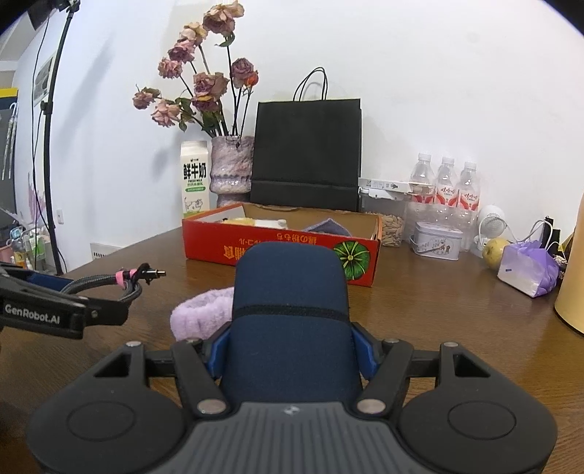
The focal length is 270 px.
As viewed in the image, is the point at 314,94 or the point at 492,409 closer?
the point at 492,409

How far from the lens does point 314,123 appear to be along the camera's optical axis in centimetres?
53.8

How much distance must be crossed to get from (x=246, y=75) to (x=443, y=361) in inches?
24.07

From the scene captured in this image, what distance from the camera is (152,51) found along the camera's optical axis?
0.69 metres

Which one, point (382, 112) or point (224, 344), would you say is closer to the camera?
point (224, 344)

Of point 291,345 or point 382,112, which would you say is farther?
point 382,112

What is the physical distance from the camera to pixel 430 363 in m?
0.08

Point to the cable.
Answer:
[102,283]

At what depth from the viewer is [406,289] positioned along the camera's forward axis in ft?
1.22

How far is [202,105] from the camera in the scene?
515 millimetres

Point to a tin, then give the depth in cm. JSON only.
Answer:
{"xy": [436, 241], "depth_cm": 50.8}

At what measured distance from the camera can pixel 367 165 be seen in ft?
2.08

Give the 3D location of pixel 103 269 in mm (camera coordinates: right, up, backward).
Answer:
(-339, -11, -401)

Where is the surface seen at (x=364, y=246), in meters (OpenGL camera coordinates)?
(0.096, 0.022, -0.356)

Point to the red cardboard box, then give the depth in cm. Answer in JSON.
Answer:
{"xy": [219, 244], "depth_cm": 42.5}

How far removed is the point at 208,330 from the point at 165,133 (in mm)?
850

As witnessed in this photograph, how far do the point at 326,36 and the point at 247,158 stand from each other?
41.8cm

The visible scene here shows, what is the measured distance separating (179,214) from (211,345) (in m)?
0.85

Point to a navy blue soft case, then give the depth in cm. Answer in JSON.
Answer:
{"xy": [290, 292], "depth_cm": 13.4}

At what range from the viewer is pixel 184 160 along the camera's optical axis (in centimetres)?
59.6

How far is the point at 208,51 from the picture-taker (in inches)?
25.12
